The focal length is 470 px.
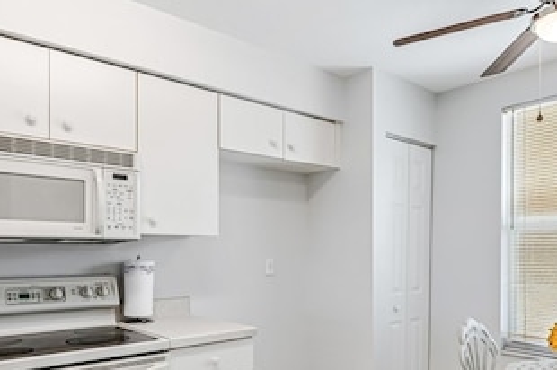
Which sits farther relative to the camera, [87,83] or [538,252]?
[538,252]

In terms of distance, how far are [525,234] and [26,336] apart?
120 inches

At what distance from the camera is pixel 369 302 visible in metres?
2.97

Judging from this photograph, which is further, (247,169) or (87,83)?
(247,169)

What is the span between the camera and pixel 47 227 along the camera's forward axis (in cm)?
197

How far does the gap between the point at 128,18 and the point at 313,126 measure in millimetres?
1299

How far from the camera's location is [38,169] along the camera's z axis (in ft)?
6.49

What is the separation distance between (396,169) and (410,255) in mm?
624

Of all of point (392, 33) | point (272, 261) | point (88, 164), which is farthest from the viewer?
point (272, 261)

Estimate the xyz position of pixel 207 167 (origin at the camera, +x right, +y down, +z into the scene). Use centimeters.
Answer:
(-39, -7, 259)

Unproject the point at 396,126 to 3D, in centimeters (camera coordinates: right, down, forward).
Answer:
(79, -37, 333)

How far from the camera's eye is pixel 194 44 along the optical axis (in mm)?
2589

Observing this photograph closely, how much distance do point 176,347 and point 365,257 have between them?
1463mm

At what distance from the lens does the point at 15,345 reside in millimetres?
1827

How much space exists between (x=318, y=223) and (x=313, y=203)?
0.51ft

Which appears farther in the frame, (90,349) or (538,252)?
(538,252)

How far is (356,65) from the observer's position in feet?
10.3

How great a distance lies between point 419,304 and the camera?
3.42m

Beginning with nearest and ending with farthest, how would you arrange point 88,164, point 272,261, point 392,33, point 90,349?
point 90,349
point 88,164
point 392,33
point 272,261

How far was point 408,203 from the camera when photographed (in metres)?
3.41

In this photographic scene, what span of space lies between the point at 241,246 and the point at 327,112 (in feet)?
3.44

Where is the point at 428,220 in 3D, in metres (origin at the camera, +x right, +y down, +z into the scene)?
(1.13, 0.29, 3.61)

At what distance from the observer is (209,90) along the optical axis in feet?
8.75
